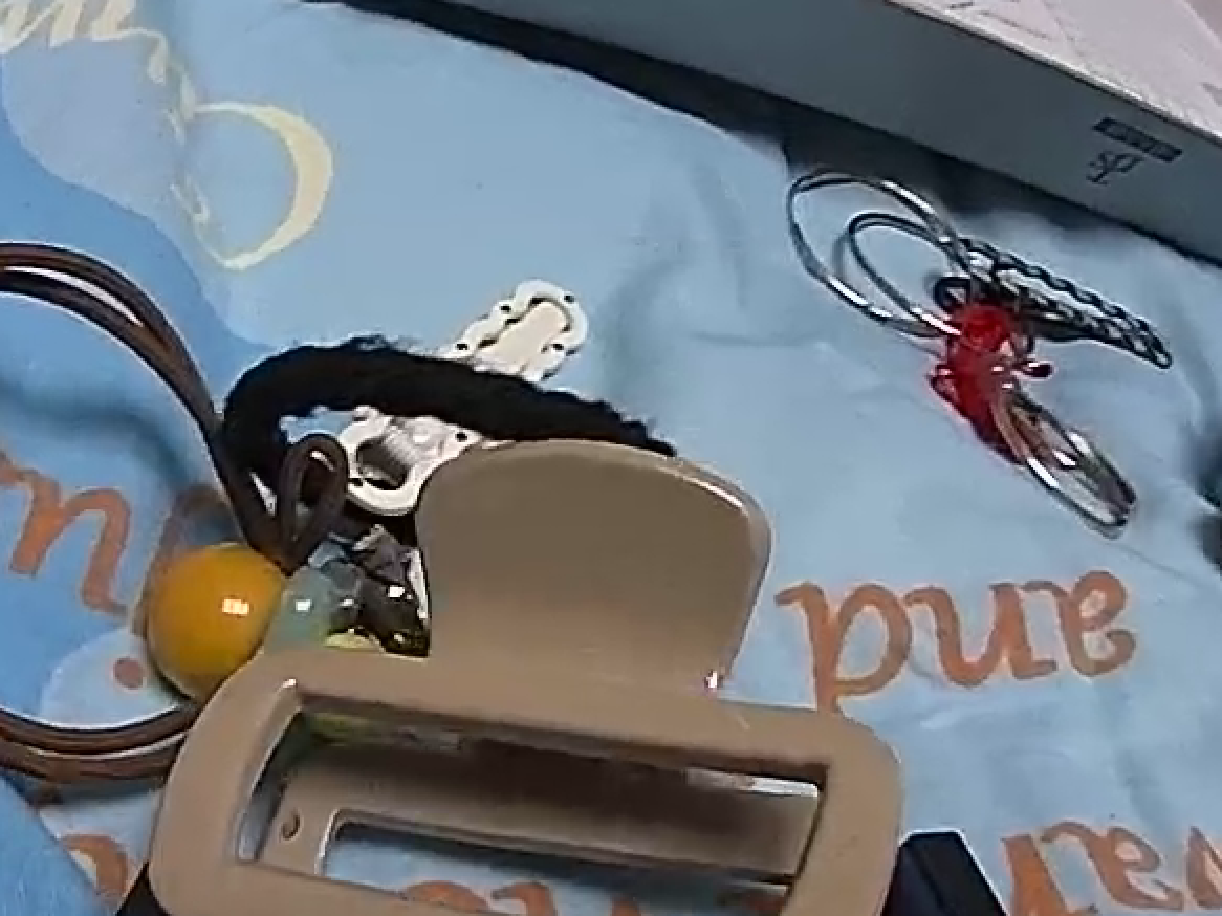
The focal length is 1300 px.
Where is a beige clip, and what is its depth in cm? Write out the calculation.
Position in the image: (564, 711)
Edge pixels: (210, 700), (890, 870)
Size in pixels = √((890 - 210)² + (870 - 700)²) = 701 px
Real size ≈ 5.5 cm
Distance from the camera = focal length · real size / size in pixels = 1300 · 5.5 / 701 = 10.2 cm
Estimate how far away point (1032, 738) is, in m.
0.14
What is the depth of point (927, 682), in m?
0.15
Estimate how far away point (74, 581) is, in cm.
12.6
